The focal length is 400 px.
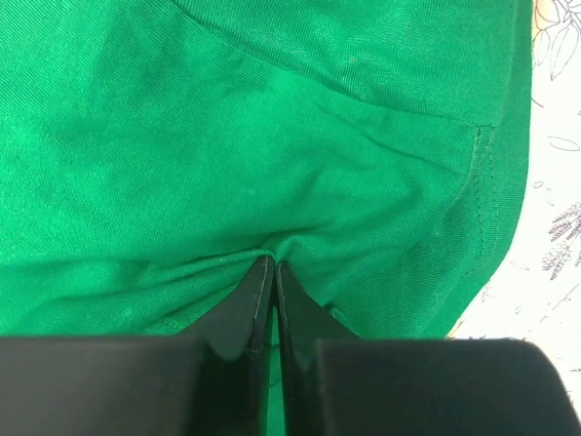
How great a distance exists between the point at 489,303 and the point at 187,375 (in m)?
0.162

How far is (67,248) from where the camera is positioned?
0.413ft

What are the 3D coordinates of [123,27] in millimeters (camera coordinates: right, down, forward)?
(-44, -51, 105)

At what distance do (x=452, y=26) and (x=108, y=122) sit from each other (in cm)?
10.8

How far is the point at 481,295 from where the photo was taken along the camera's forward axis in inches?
6.46

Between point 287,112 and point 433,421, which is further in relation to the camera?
point 287,112

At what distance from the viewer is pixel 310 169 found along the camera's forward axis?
0.439 feet

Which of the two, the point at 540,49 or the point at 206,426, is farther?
the point at 540,49

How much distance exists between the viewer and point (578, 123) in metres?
0.146

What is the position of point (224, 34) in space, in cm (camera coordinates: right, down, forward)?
(-1.9, -5.3, 11.6)

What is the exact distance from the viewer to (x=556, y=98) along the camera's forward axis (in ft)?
0.473

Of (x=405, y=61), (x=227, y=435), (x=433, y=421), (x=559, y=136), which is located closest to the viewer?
(x=433, y=421)

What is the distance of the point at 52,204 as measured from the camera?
121mm

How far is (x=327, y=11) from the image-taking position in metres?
0.120

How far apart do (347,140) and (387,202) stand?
0.025 metres

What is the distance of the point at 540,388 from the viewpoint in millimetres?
31

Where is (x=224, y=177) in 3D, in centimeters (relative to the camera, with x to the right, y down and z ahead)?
(-2.2, -1.3, 13.0)

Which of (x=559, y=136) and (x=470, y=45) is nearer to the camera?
(x=470, y=45)

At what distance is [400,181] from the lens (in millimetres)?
135

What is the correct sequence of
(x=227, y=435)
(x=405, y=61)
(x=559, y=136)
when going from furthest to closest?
(x=559, y=136) → (x=405, y=61) → (x=227, y=435)

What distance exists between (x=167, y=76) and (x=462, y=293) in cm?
12.9

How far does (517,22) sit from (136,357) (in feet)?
0.488

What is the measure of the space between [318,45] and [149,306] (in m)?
0.104
